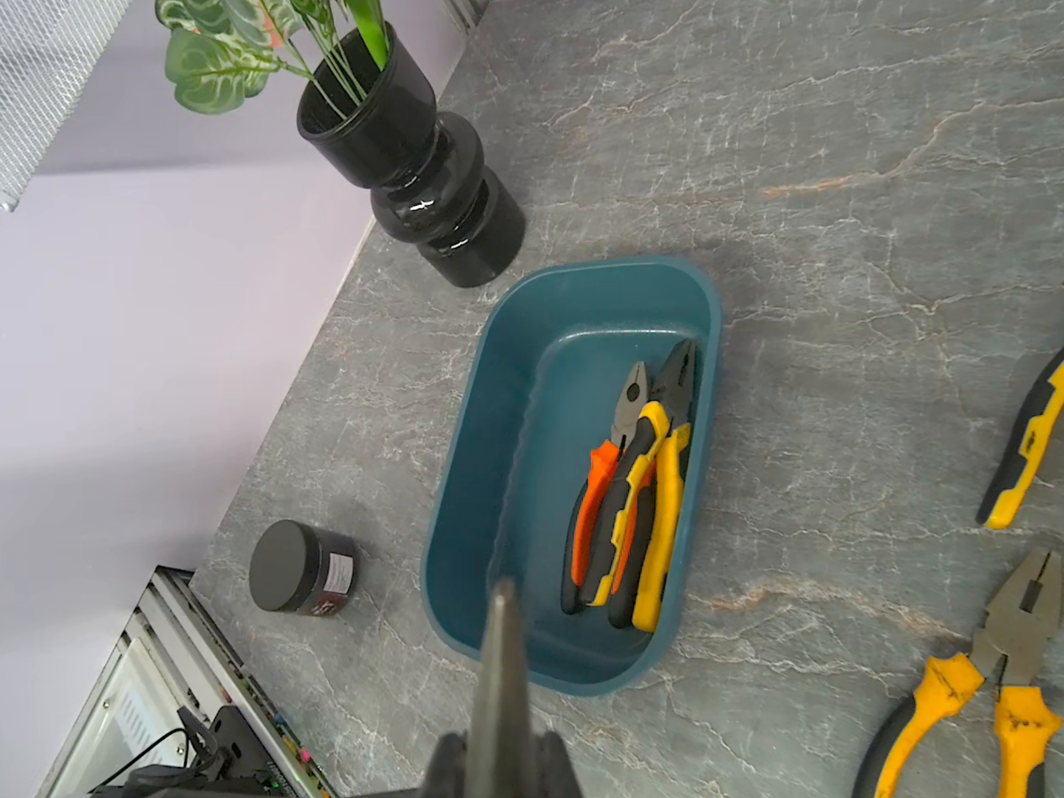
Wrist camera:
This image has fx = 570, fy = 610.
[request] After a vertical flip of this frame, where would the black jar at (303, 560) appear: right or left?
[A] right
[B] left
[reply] B
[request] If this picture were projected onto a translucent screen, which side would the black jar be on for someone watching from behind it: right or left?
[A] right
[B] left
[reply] A
